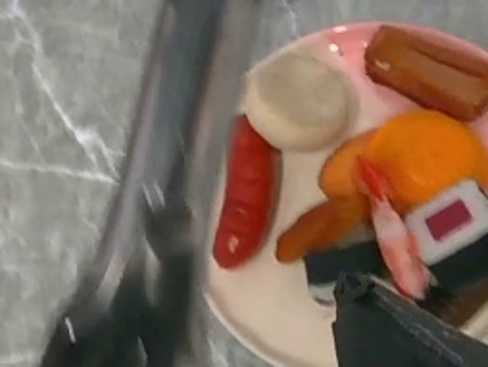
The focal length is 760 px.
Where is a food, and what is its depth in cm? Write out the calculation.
Location: (446, 79)
Opposite edges: (419, 102), (440, 44)
Size in the image = sqrt((440 - 419)^2 + (102 - 44)^2) = 62 px
Physical size ≈ 3.5 cm
Distance = focal length * physical size / size in the image = 760 * 3.5 / 62 = 42.9 cm
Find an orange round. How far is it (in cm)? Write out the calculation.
Location: (425, 150)
Opposite edges: (381, 168), (479, 139)
Size in the image = sqrt((479 - 381)^2 + (168 - 139)^2) = 102 px
Physical size ≈ 5.1 cm
Distance = focal length * physical size / size in the image = 760 * 5.1 / 102 = 38.0 cm
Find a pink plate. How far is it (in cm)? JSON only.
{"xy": [262, 300], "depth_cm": 43.7}
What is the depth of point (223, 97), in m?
0.177
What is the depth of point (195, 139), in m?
0.173
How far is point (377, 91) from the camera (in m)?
0.437
